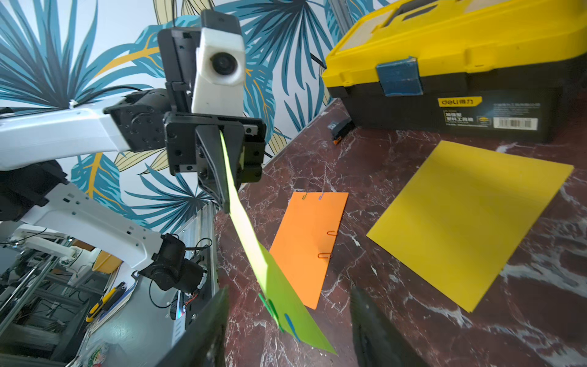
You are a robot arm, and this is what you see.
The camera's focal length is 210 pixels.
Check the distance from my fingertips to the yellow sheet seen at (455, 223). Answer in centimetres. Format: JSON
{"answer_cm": 29.8}
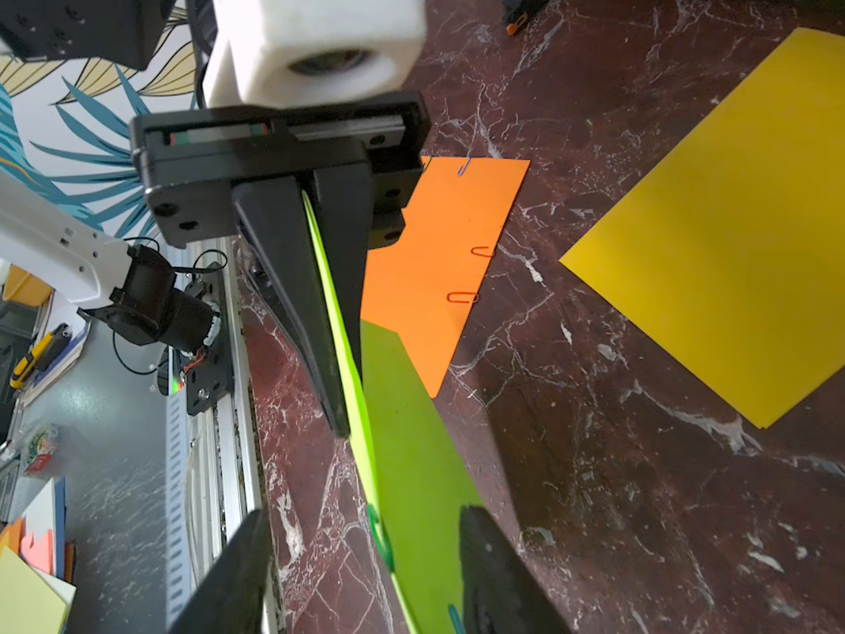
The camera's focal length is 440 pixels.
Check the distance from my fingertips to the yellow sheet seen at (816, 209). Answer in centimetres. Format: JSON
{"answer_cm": 32.2}
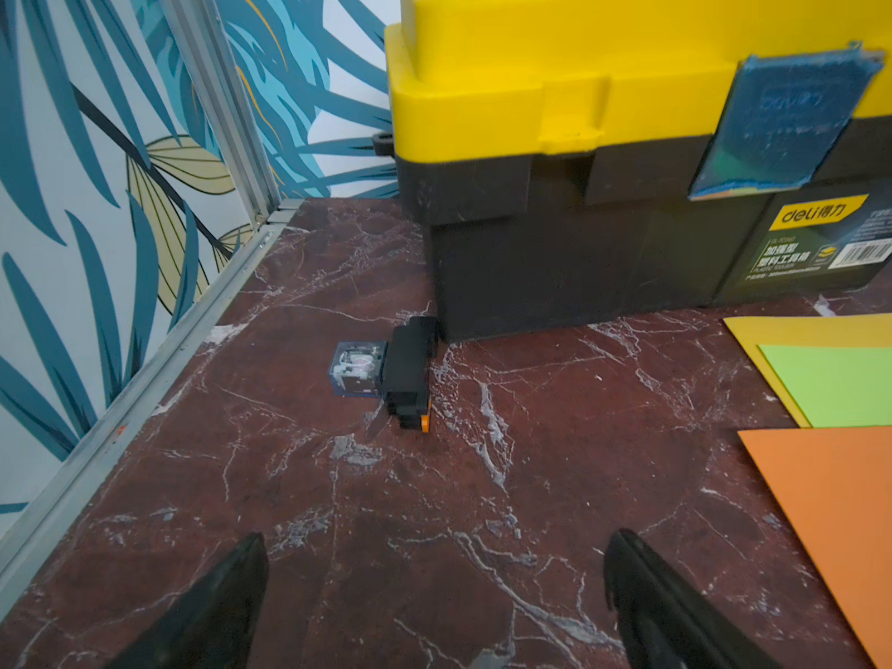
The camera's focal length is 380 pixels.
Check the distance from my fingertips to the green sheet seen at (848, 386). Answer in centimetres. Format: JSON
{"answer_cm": 28.9}
